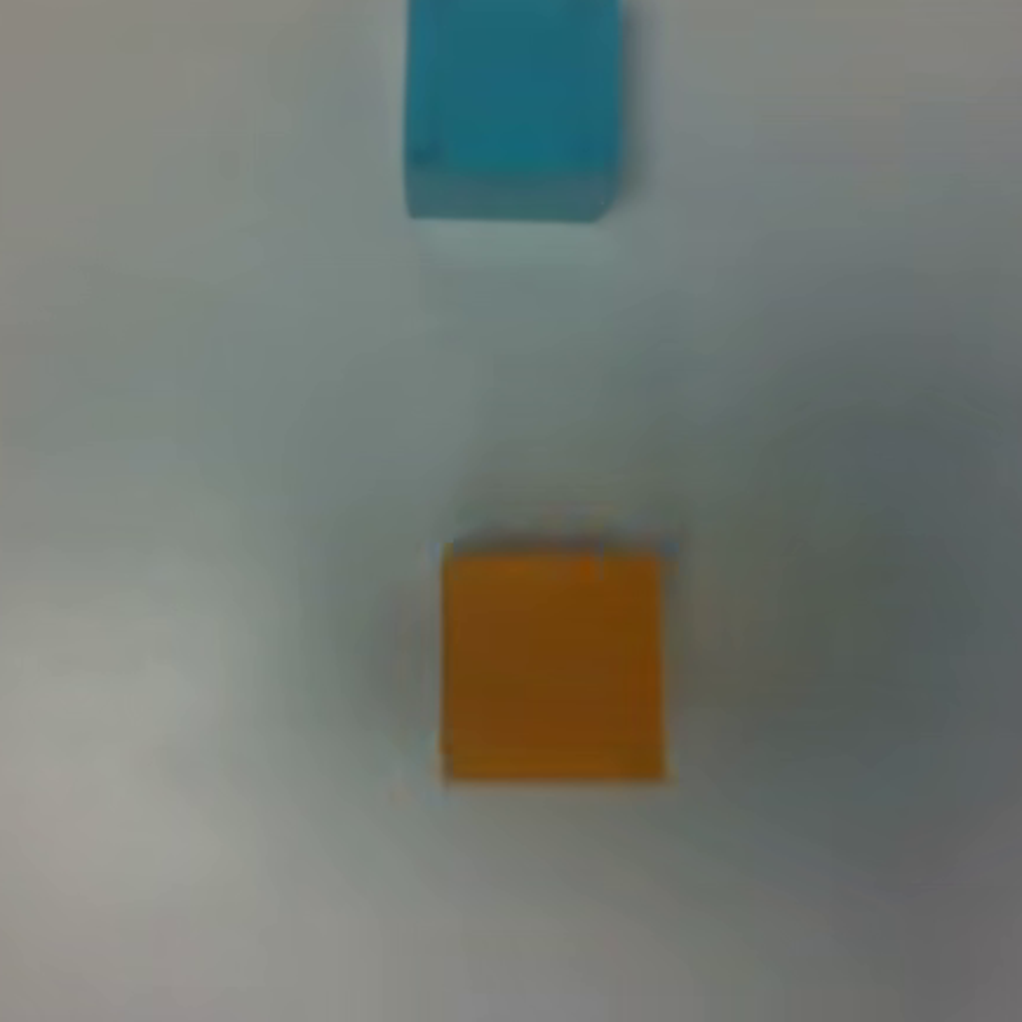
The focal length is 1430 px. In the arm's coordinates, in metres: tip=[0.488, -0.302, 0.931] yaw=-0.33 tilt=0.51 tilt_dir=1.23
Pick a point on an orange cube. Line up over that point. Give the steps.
Orange cube: pixel (553, 661)
Going straight down, the gripper lands at: (437, 727)
Gap right in the picture ~ 0.020 m
Gap up in the picture ~ 0.011 m
Picture right, in the arm's axes = (cos(yaw), sin(yaw)) = (cos(-0.33), sin(-0.33)) = (0.946, -0.324)
Picture up, in the arm's axes = (-sin(yaw), cos(yaw)) = (0.324, 0.946)
Move = gap right * picture right + gap up * picture up = 0.020 * (0.946, -0.324) + 0.011 * (0.324, 0.946) = (0.022, 0.004) m
New position = tip + move = (0.488, -0.302) + (0.022, 0.004) = (0.510, -0.298) m
Length of the move = sqrt(0.022**2 + 0.004**2) = 0.022 m
Lined up to begin with (within 0.02 m)? 0.022 >= 0.02, so no
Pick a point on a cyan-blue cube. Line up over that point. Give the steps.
Cyan-blue cube: pixel (513, 83)
Going straight down, the gripper lands at: (437, 727)
Gap right in the picture ~ 0.013 m
Gap up in the picture ~ 0.113 m
Picture right, in the arm's axes = (cos(yaw), sin(yaw)) = (cos(-0.33), sin(-0.33)) = (0.946, -0.324)
Picture up, in the arm's axes = (-sin(yaw), cos(yaw)) = (0.324, 0.946)
Move = gap right * picture right + gap up * picture up = 0.013 * (0.946, -0.324) + 0.113 * (0.324, 0.946) = (0.049, 0.103) m
New position = tip + move = (0.488, -0.302) + (0.049, 0.103) = (0.537, -0.199) m
Length of the move = sqrt(0.049**2 + 0.103**2) = 0.114 m
Lined up to begin with (within 0.02 m)? 0.114 >= 0.02, so no
